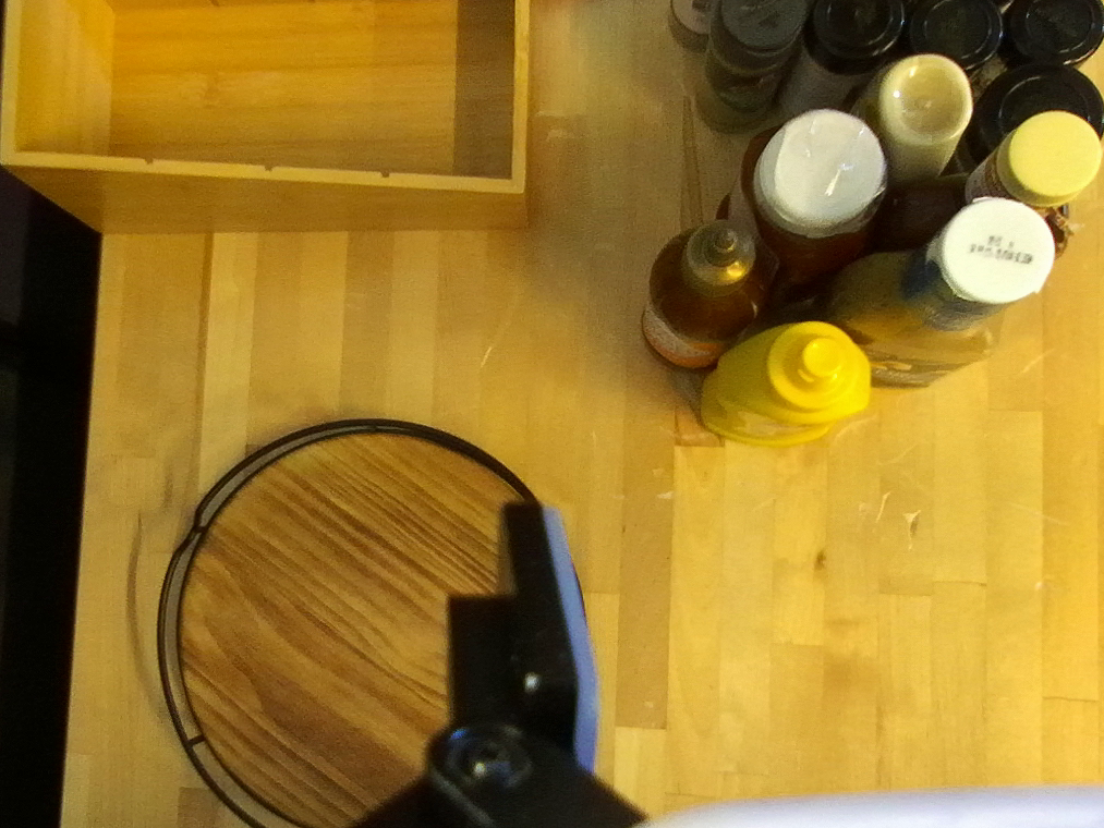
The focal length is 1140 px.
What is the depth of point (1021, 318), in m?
0.635
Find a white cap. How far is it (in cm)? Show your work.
Pixel: (824, 161)
Opposite edges: (774, 222), (868, 128)
Size in pixels = √((868 − 774)² + (222 − 128)²) = 133 px
Actual size ≈ 5.8 cm
Depth = focal length × actual size / size in pixels = 1140 × 5.8 / 133 = 49.7 cm
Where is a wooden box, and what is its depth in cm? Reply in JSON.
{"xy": [265, 75], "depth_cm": 70.1}
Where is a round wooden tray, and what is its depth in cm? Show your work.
Pixel: (344, 533)
Opposite edges: (235, 812), (399, 421)
Size in pixels = √((399 − 235)² + (812 − 421)²) = 424 px
Actual size ≈ 24.2 cm
Depth = focal length × actual size / size in pixels = 1140 × 24.2 / 424 = 65.1 cm
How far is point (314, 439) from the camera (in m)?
0.664
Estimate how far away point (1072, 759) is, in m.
0.611
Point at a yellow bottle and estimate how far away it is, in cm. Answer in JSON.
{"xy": [788, 381], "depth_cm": 51.8}
